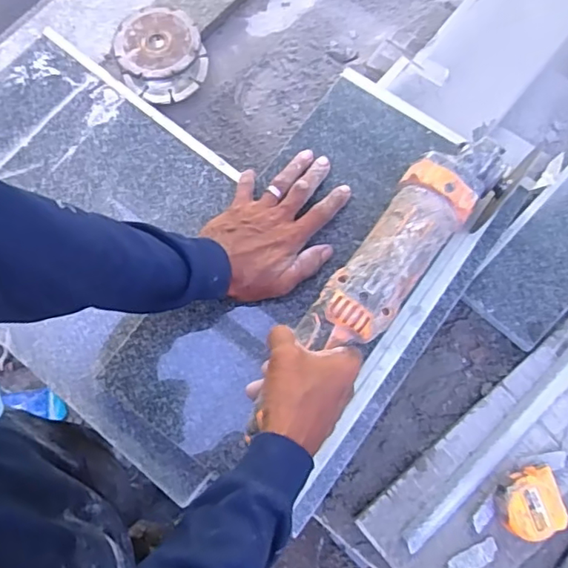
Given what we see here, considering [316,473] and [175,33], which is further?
[175,33]

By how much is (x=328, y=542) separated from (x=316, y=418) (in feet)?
2.951

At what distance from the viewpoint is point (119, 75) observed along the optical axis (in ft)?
2.223

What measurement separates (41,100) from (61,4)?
152 millimetres

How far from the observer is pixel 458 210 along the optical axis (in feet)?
1.668

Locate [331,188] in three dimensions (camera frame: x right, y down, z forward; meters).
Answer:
(0.051, -0.101, 0.586)

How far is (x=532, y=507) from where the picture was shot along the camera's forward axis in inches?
19.64

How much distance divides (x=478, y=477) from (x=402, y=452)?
76 mm

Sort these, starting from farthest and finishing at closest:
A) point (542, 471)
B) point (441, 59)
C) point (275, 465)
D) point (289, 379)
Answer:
point (441, 59)
point (542, 471)
point (289, 379)
point (275, 465)

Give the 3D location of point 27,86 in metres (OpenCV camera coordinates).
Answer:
(-0.305, -0.235, 0.657)

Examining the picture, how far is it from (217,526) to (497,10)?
0.636 metres

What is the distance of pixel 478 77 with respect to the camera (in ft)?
2.092

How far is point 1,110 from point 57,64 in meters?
0.086

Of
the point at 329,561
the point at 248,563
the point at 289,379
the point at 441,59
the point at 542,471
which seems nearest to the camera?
the point at 248,563

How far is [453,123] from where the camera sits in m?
0.616

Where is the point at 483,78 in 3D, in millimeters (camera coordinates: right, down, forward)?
(229, -237, 637)

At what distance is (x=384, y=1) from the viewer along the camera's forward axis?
0.708 m

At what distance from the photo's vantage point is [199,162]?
0.625 metres

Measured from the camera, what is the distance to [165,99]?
0.672 m

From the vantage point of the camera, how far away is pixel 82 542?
0.436 meters

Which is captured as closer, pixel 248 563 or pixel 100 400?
pixel 248 563

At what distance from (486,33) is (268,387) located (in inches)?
19.62

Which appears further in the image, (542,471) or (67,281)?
(542,471)
